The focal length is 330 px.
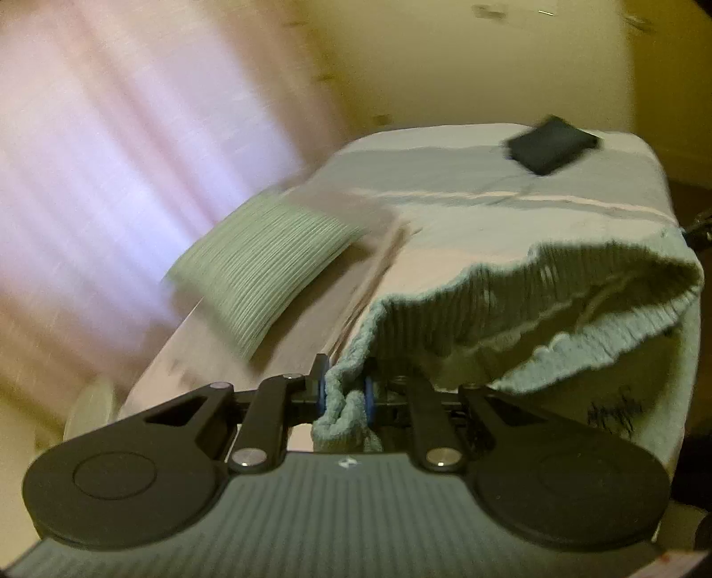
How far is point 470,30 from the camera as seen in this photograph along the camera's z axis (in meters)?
1.411

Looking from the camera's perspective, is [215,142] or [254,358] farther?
[215,142]

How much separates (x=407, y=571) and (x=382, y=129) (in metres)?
2.617

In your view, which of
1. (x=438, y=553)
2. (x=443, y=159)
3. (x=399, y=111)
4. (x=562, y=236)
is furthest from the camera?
(x=399, y=111)

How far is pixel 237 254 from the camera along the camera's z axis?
0.766 metres

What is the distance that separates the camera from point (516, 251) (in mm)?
784

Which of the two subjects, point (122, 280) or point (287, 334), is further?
point (122, 280)

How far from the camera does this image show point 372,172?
4.675 ft

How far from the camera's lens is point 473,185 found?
3.438 feet

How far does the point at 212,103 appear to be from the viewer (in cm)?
156.7

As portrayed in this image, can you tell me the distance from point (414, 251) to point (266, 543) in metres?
0.941

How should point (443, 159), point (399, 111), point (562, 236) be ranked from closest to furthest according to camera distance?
point (562, 236) → point (443, 159) → point (399, 111)

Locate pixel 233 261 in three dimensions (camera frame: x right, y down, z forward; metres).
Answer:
(-0.290, -0.072, 0.761)

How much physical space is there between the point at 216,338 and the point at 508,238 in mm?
827

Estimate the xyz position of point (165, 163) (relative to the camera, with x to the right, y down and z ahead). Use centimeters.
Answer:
(-99.2, -67.2, 143.7)

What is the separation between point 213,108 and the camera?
1.582 m

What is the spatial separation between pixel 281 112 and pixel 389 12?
3.263 ft

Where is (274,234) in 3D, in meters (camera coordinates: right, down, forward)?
(-0.195, -0.137, 0.783)

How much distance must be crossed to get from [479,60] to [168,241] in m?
2.090

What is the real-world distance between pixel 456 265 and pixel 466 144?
0.747 metres

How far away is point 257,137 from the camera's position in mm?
1868

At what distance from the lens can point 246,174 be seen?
1.867m

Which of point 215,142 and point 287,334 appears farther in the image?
point 215,142
